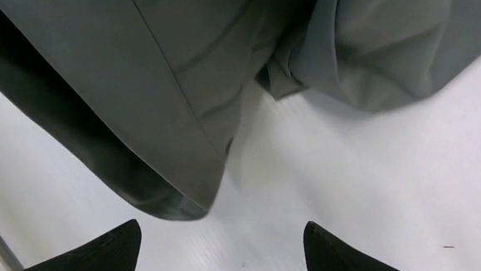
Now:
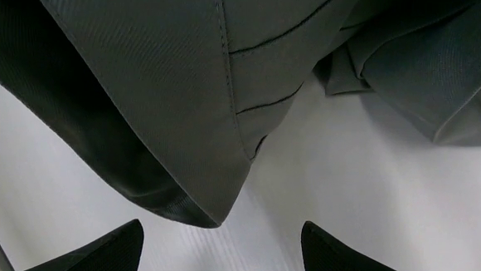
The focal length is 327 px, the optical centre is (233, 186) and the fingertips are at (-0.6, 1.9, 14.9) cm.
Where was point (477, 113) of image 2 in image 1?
[379, 78]
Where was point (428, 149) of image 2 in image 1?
[366, 121]
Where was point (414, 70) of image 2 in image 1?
[319, 59]
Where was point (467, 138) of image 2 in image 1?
[385, 99]
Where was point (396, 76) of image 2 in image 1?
[312, 69]
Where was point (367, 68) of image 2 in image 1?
[293, 70]
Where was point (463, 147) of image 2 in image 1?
[393, 110]
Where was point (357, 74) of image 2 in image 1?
[289, 77]
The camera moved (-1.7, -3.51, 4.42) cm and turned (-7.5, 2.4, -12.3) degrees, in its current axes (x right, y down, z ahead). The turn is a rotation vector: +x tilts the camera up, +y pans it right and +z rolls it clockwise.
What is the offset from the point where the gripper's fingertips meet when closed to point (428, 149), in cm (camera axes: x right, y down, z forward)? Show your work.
In image 1: (366, 121)
Lens distortion: small
Corrected for the turn = (366, 121) rotated by (7.5, -2.4, 12.3) degrees = (369, 106)
Shift in x = 369 − 428 = -59 px
Pixels from centre = 369 − 233 = 136 px
Depth = (focal length × move right − pixels from centre × move ahead) ÷ shift = (327 × (-1.7) − 136 × 4.42) ÷ (-59) = (-555.9 − 601.12) ÷ (-59) = -1157.02 ÷ (-59) = 19.6 cm
Right of the camera ≈ 11.8 cm
Down from the camera ≈ -2.3 cm
Offset = (right, down, depth) − fingertips = (11.8, -2.3, 19.6) − (-0.6, 1.9, 14.9) = (12.4, -4.2, 4.7) cm
Is that point where the fingertips would close? no
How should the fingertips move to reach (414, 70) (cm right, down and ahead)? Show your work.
In image 1: (319, 59)
Lens distortion: small
Corrected for the turn = (319, 59) rotated by (7.5, -2.4, 12.3) degrees = (340, 30)
Shift in x = 340 − 414 = -74 px
Pixels from centre = 340 − 233 = 107 px
Depth = (focal length × move right − pixels from centre × move ahead) ÷ shift = (327 × (-1.7) − 107 × 4.42) ÷ (-74) = (-555.9 − 472.94) ÷ (-74) = -1028.84 ÷ (-74) = 13.9 cm
Right of the camera = (x − centre x) × depth ÷ focal length = (414 − 233) × 13.9 ÷ 327 = 7.7 cm
Down from the camera = (y − centre y) × depth ÷ focal length = (70 − 186) × 13.9 ÷ 327 = -4.9 cm
Offset = (right, down, depth) − fingertips = (7.7, -4.9, 13.9) − (-0.6, 1.9, 14.9) = (8.3, -6.8, -1.0) cm
Is that point where the fingertips would close? no
